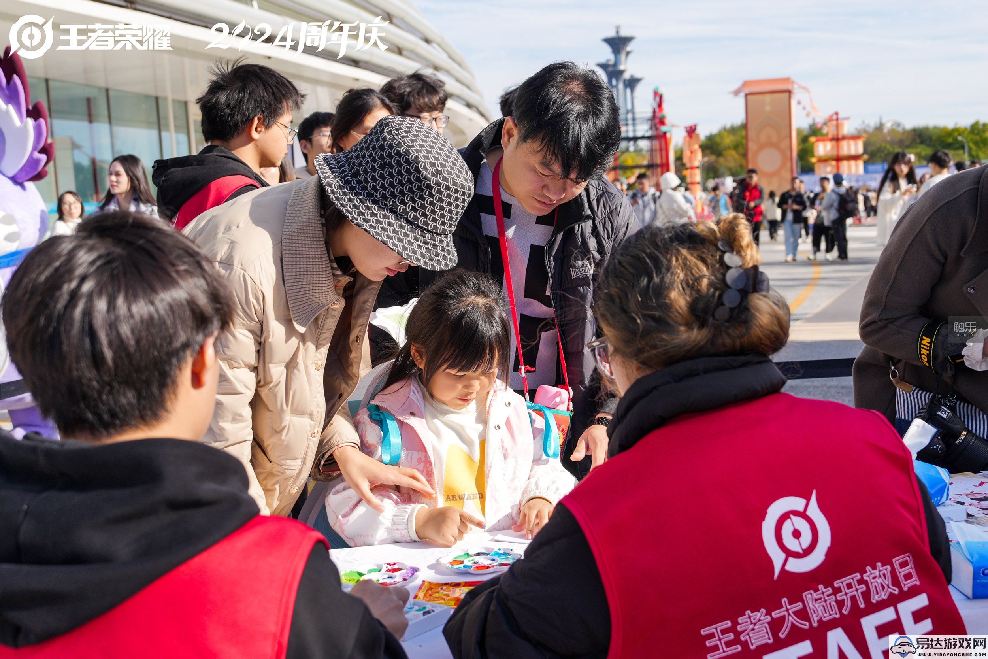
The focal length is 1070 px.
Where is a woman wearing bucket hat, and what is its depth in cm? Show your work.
Pixel: (321, 301)
Edges: (253, 493), (389, 117)
Apparent span = sqrt((389 - 253)^2 + (493 - 117)^2) = 400 px
Real span ≈ 76.6 cm
Depth = focal length * real span / apparent span = 1070 * 76.6 / 400 = 204.9 cm
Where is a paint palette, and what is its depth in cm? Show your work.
Pixel: (480, 560)
Edges: (440, 562), (521, 556)
Apparent span = sqrt((521 - 440)^2 + (562 - 556)^2) = 81 px
Real span ≈ 15.9 cm
Depth = focal length * real span / apparent span = 1070 * 15.9 / 81 = 210.0 cm
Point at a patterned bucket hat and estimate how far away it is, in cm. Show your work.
Pixel: (402, 190)
Edges: (353, 146), (455, 251)
Apparent span = sqrt((455 - 353)^2 + (251 - 146)^2) = 146 px
Real span ≈ 27.5 cm
Depth = focal length * real span / apparent span = 1070 * 27.5 / 146 = 201.5 cm
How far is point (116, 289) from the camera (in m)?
1.433
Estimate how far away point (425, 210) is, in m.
2.013
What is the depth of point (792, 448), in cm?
160.1
